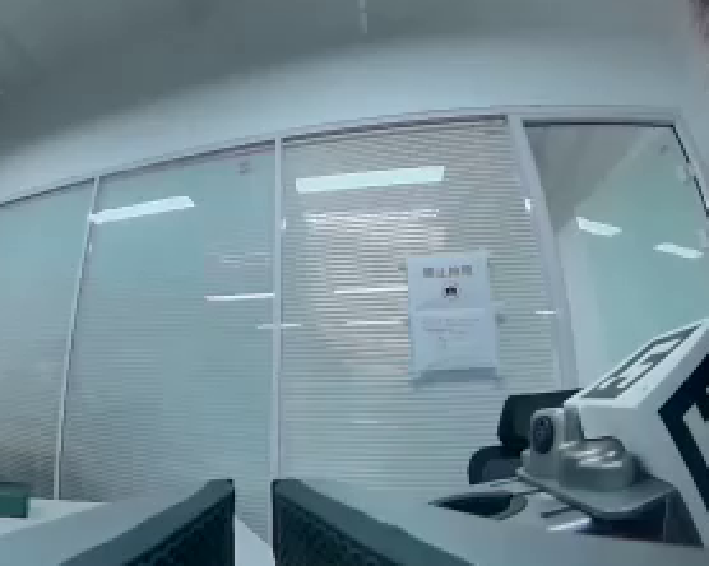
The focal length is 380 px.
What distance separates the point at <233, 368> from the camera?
Looks like 1.47 m.

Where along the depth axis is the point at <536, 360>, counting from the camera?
Roughly 1.43 m.

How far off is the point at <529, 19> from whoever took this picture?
I'd say 1.93 m.

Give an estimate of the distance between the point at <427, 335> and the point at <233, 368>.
Looks like 0.77 m.

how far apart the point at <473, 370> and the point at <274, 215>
About 1.03 m.

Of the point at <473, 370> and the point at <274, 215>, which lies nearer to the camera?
The point at <473, 370>.

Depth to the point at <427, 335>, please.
1.48 m, roughly.

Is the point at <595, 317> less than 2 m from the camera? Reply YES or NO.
YES

